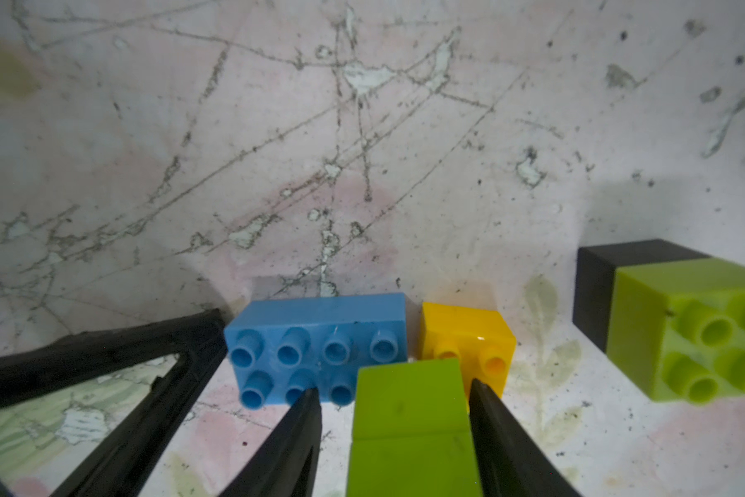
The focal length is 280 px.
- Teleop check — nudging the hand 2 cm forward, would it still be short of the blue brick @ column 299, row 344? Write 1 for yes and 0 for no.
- 0
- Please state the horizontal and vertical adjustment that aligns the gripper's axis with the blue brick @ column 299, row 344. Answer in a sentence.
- In the plane normal to the approach direction, the tool must move to align with the blue brick @ column 299, row 344 by 3.2 cm to the left and 1.8 cm up.
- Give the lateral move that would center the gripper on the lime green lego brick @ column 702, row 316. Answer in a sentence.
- I need to move sideways to line up with the lime green lego brick @ column 702, row 316, and the move is 7.5 cm to the right.
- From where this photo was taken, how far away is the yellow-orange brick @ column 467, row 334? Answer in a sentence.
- Relative to the camera, the yellow-orange brick @ column 467, row 334 sits at a depth of 9.7 cm.
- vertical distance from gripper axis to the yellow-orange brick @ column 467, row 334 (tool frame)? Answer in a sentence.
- According to the wrist camera, the yellow-orange brick @ column 467, row 334 sits relative to the claw's center line at 1.9 cm up.
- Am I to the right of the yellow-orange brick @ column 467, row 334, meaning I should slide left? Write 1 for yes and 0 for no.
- 0
